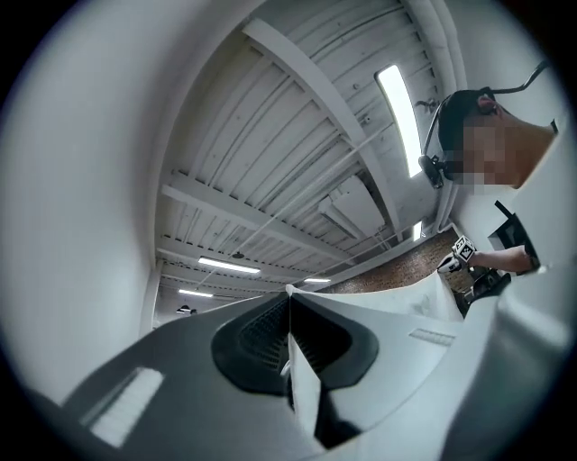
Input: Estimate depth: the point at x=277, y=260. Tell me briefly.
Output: Approximately 3.87 m.
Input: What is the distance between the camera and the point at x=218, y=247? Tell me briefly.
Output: It's about 2.88 m away.
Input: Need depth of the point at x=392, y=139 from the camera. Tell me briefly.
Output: I'd estimate 1.36 m.
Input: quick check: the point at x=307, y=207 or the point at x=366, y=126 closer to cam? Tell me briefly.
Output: Going with the point at x=366, y=126.
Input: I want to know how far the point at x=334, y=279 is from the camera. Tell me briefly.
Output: Its depth is about 4.86 m.
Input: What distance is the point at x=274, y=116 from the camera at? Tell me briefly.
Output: I'd estimate 1.14 m.
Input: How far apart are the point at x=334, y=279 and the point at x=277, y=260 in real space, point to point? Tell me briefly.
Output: 2.56 m
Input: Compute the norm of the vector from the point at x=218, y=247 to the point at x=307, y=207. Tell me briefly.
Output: Best guess: 2.14 m.
